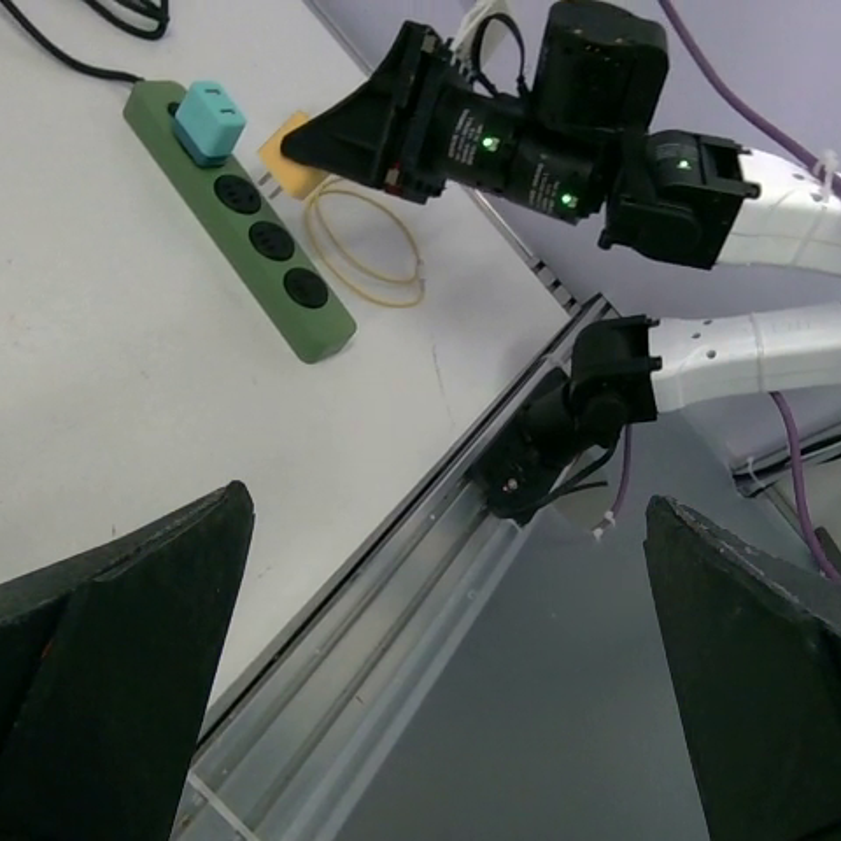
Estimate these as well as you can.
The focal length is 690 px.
Tapping the green power strip on its left edge sends it which way, away from the centre or toward the centre of the image? Format: JSON
Answer:
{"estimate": "toward the centre"}
If you guide a person facing the camera toward the green power strip by clock directions, with 12 straight ahead, is it closer to 3 o'clock or 9 o'clock? Format: JSON
Answer:
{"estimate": "3 o'clock"}
